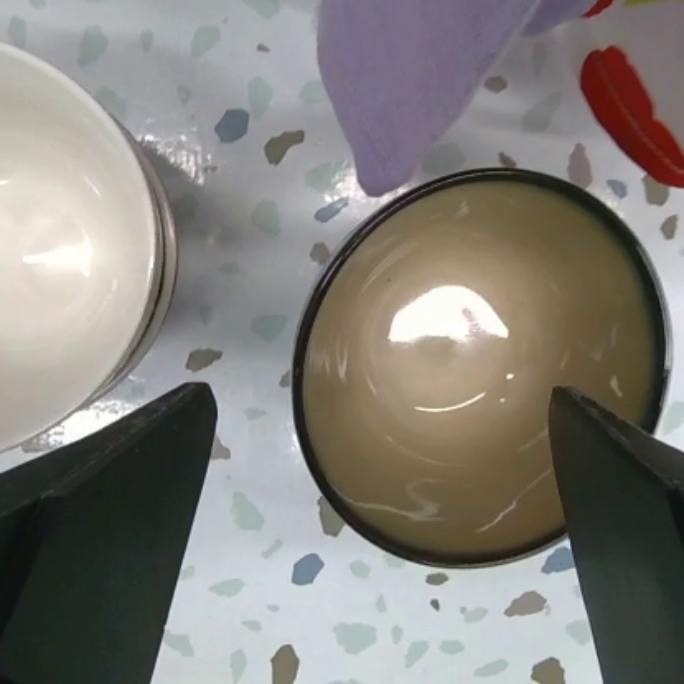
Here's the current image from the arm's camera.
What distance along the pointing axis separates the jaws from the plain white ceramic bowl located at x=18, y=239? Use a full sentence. For the fingertips to be even with the plain white ceramic bowl located at x=18, y=239, the arm must advance 3.3 in.
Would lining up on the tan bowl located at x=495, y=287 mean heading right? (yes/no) Yes.
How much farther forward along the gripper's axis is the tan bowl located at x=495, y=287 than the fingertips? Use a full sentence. In the gripper's forward direction, the gap from the tips to the tan bowl located at x=495, y=287 measures 3.2 in.
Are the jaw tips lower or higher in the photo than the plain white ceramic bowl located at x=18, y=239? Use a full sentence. In the photo, the jaw tips appear lower than the plain white ceramic bowl located at x=18, y=239.
